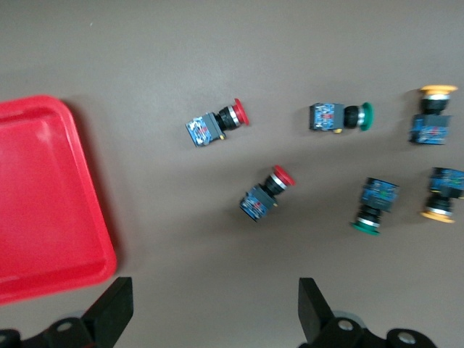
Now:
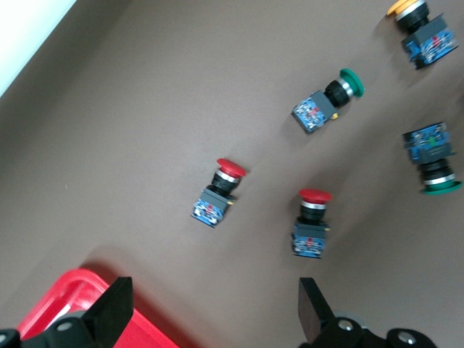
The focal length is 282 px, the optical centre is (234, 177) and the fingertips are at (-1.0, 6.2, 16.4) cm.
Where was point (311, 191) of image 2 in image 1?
[283, 171]
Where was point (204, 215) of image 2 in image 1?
[195, 132]
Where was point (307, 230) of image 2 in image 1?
[261, 196]
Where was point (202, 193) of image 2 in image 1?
[205, 115]
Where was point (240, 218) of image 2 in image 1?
[219, 154]
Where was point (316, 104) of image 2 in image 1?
[333, 112]
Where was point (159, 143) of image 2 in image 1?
[196, 51]
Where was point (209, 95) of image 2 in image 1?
[263, 45]
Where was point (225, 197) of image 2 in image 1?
[221, 130]
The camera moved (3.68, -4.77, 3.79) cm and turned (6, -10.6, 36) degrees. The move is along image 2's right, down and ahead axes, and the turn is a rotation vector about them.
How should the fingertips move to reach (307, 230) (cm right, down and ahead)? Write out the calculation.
Same point in image 1: (261, 196)
Lens distortion: small
With the camera's turn undone = (261, 196) rotated by (-6, 10.6, -36) degrees = (328, 188)
Disparity in y = 188 − 230 = -42 px
Pixels from centre = 188 − 177 = 11 px
Depth = (focal length × move down − pixels from centre × move ahead) / disparity = (282 × (-4.77) − 11 × 3.79) / (-42) = (-1345.14 − 41.69) / (-42) = -1386.83 / (-42) = 33.0 cm
Right of the camera ≈ 8.7 cm
Down from the camera ≈ 6.3 cm
Offset = (right, down, depth) − fingertips = (8.7, 6.3, 33.0) − (-1.0, 6.2, 16.4) = (9.7, 0.1, 16.6) cm
Would closing now pinch that exact spot? no
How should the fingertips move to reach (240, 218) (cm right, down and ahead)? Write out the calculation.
Same point in image 1: (219, 154)
Lens distortion: small
With the camera's turn undone = (219, 154) rotated by (-6, 10.6, -36) degrees = (266, 179)
Disparity in y = 179 − 218 = -39 px
Pixels from centre = 179 − 177 = 2 px
Depth = (focal length × move down − pixels from centre × move ahead) / disparity = (282 × (-4.77) − 2 × 3.79) / (-39) = (-1345.14 − 7.58) / (-39) = -1352.72 / (-39) = 34.7 cm
Right of the camera = (x − centre x) × depth / focal length = (240 − 234) × 34.7 / 282 = 0.7 cm
Down from the camera = (y − centre y) × depth / focal length = (218 − 177) × 34.7 / 282 = 5.0 cm
Offset = (right, down, depth) − fingertips = (0.7, 5.0, 34.7) − (-1.0, 6.2, 16.4) = (1.7, -1.2, 18.3) cm
Would closing now pinch that exact spot? no
